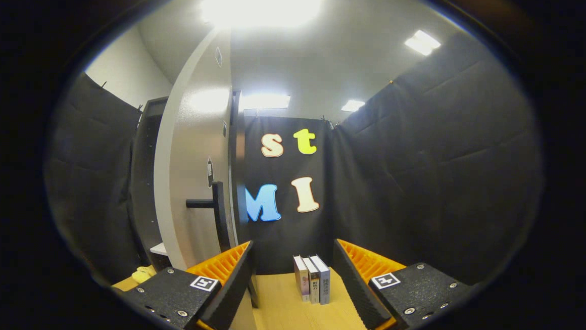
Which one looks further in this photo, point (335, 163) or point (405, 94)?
point (335, 163)

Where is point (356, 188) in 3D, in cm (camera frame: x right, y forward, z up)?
(42.9, 103.4, -18.0)

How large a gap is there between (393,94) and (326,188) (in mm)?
861

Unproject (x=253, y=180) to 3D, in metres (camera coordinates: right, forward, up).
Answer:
(-0.273, 1.107, -0.123)

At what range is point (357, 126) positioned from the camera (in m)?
1.049

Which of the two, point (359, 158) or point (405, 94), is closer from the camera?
point (405, 94)

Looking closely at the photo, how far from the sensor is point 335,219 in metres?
1.068

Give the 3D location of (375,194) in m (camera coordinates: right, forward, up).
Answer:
(0.485, 0.863, -0.197)

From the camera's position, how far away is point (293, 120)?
137.0 cm

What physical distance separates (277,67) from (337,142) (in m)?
1.479

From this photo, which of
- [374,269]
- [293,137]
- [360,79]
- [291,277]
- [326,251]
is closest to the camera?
[374,269]

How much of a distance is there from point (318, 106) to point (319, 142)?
5.956ft

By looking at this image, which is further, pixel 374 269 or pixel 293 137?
pixel 293 137

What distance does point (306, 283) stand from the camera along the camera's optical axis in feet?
1.446

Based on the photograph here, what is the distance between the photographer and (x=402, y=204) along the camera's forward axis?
660 mm

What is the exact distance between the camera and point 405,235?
60.0cm

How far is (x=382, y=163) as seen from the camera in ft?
2.717

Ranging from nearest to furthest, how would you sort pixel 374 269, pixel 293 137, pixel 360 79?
pixel 374 269, pixel 293 137, pixel 360 79

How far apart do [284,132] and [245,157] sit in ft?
1.285

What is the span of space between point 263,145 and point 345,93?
1.978 metres

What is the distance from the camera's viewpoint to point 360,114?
40.01 inches

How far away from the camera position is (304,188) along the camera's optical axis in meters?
1.152

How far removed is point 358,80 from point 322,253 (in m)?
2.488
